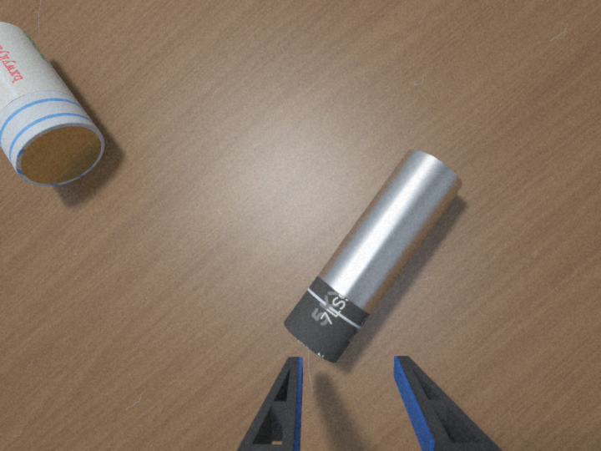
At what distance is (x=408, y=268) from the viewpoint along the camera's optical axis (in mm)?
151

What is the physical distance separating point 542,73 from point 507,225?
5.6cm

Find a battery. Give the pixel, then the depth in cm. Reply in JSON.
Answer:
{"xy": [373, 254], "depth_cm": 13.4}

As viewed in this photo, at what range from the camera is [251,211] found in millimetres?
167

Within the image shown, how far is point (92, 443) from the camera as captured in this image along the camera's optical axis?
162 mm

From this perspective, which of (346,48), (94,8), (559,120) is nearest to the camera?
(559,120)

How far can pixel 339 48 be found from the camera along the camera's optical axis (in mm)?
173

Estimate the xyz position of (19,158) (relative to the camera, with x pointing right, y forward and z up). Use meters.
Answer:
(-0.100, 0.157, 0.024)

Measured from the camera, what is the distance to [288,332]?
15.5 centimetres

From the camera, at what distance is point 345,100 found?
0.168 meters

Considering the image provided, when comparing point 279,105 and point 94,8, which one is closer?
point 279,105

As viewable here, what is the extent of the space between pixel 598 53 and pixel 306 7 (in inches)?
4.23

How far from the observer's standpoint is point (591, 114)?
5.85 inches

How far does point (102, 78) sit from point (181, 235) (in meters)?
0.083

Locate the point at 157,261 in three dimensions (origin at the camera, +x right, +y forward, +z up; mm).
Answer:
(-55, 171, -14)

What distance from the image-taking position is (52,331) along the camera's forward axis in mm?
175

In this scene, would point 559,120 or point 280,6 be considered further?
point 280,6

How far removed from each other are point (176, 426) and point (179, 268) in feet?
0.184
